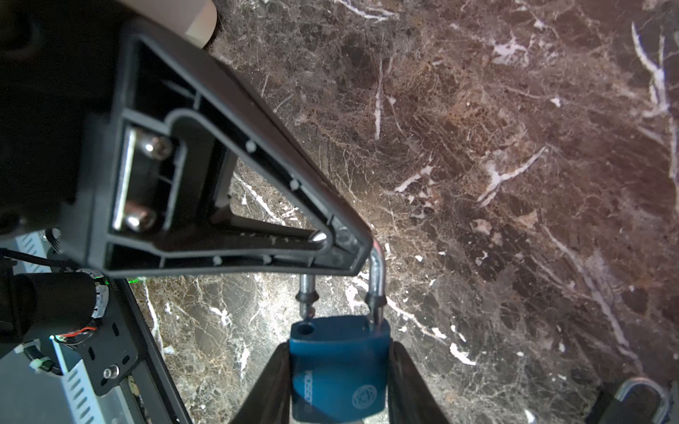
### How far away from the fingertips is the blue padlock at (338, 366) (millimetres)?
13 mm

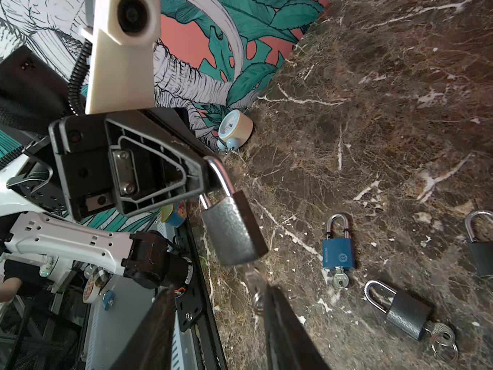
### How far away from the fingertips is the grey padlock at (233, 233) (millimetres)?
27 mm

